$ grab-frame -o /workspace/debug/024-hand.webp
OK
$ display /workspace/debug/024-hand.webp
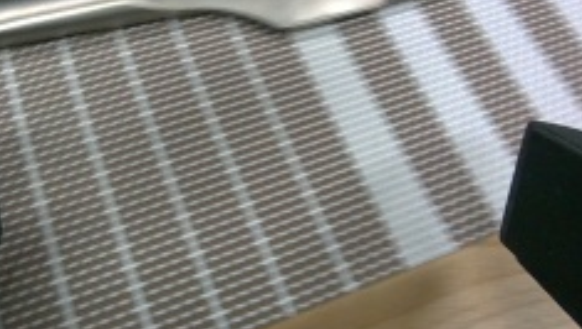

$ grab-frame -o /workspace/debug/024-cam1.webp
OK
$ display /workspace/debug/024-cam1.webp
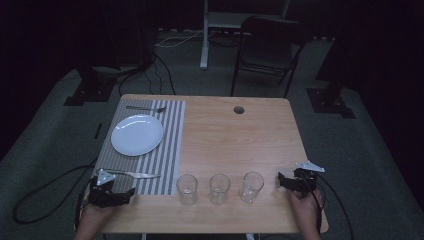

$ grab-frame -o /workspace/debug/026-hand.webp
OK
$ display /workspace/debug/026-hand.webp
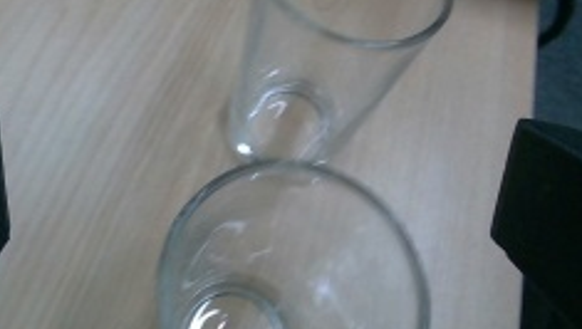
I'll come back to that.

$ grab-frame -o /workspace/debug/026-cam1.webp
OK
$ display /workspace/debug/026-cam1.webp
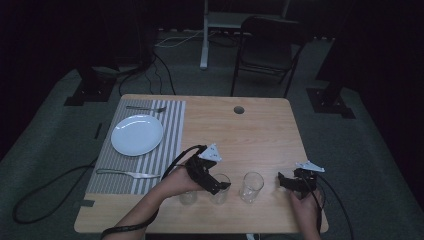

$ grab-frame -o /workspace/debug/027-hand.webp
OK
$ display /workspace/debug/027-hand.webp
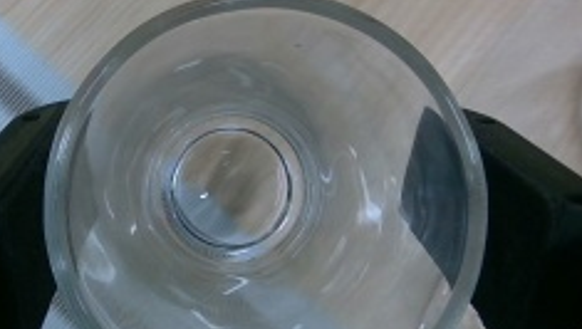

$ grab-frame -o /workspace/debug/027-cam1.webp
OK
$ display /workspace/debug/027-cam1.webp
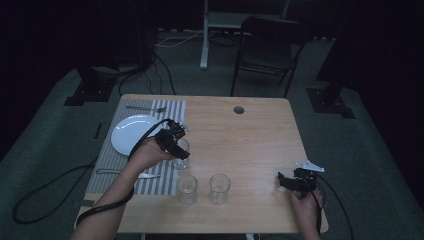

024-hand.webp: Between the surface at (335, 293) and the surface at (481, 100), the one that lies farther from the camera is the surface at (481, 100).
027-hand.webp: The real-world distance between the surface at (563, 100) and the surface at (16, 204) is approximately 22.4 centimetres.
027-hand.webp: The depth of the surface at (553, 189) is 8.0 centimetres.
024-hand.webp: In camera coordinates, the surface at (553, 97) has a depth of 13.4 centimetres.
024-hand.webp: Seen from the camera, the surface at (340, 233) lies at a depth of 11.2 centimetres.
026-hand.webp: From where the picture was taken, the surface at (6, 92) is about 24.4 centimetres away.
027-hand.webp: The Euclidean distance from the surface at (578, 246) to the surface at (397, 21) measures 16.6 centimetres.
